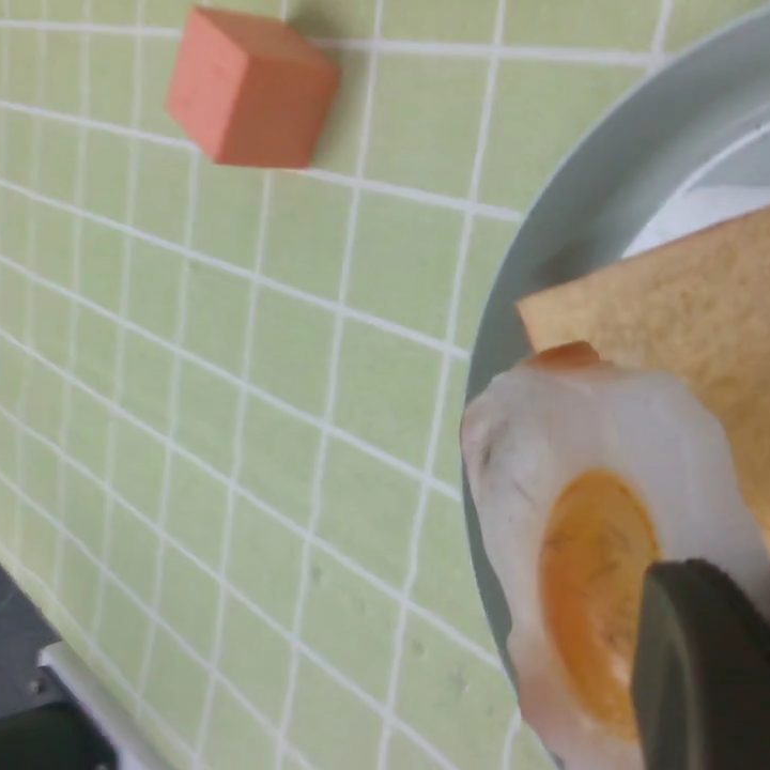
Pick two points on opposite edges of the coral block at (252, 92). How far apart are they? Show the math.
True span ≈ 4.9 cm
Edges: (174, 73), (327, 111)
Span in the image = sqrt((327 - 174)^2 + (111 - 73)^2) = 158 px
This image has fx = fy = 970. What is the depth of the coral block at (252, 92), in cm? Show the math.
Depth = focal length * true span / span in the image = 970 * 4.9 / 158 = 30.1 cm
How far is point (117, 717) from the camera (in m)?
0.44
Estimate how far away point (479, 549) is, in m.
0.23
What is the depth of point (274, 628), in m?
0.35
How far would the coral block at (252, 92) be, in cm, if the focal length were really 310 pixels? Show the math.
Depth = focal length * true span / span in the image = 310 * 4.9 / 158 = 9.6 cm
